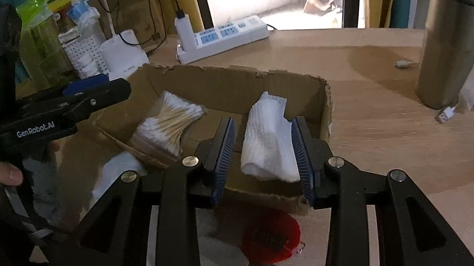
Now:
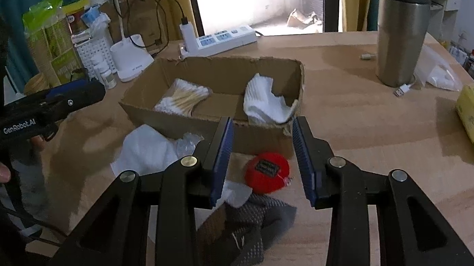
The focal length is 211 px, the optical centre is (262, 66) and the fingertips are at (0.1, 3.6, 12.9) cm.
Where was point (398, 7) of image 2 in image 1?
[455, 9]
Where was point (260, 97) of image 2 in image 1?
[265, 138]
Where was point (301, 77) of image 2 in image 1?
[326, 101]
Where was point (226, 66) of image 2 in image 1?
[225, 79]
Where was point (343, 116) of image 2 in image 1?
[376, 153]
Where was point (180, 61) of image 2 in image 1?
[168, 69]
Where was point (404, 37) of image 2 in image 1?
[458, 49]
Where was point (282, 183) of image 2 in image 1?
[289, 254]
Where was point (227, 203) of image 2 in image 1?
out of view
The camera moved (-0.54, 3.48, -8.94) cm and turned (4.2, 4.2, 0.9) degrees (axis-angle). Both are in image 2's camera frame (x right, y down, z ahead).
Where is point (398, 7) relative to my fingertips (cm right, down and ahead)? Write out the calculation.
Match in image 1: (455, 9)
Lens distortion: too large to triangulate
Depth by eye ~ 24.3 cm
Right of the camera ~ 19.2 cm
Down from the camera ~ -8.3 cm
From the fingertips = (right, down, depth) - fingertips = (19.2, -8.3, 24.3) - (0.1, 3.6, 12.9) = (19.1, -11.9, 11.4) cm
Between the fingers? no
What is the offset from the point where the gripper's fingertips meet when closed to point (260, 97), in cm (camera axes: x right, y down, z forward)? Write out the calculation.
Match in image 1: (265, 138)
Lens distortion: small
Without the rotation = (265, 138) rotated by (-4.2, -4.2, -0.9) degrees = (251, 156)
Shift in y = 156 - 97 = 59 px
Pixels from centre = 156 - 66 = 90 px
Depth = (focal length * move down - pixels from centre * move ahead) / shift = (211 * 3.48 - 90 * (-8.94)) / 59 = (734.28 - (-804.6)) / 59 = 1538.88 / 59 = 26.1 cm
Right of the camera = (x - centre x) * depth / focal length = (260 - 262) * 26.1 / 211 = -0.2 cm
Down from the camera = (y - centre y) * depth / focal length = (97 - 66) * 26.1 / 211 = 3.8 cm
From the fingertips = (right, down, depth) - fingertips = (-0.2, 3.8, 26.1) - (0.1, 3.6, 12.9) = (-0.3, 0.2, 13.2) cm
Between the fingers? no
